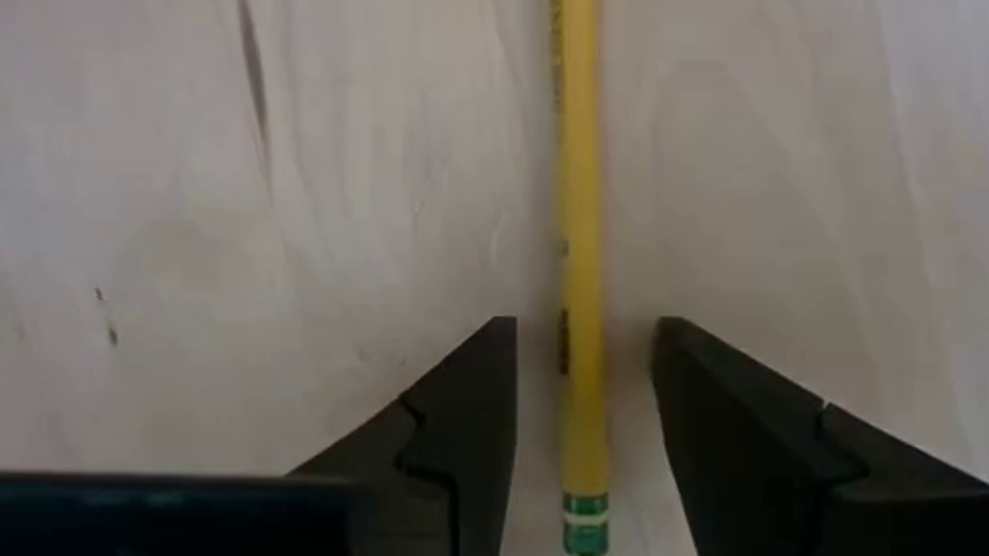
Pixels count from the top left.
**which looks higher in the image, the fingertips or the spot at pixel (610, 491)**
The fingertips.

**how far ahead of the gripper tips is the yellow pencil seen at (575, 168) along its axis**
0.5 cm.

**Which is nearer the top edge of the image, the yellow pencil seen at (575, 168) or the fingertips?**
The yellow pencil seen at (575, 168).

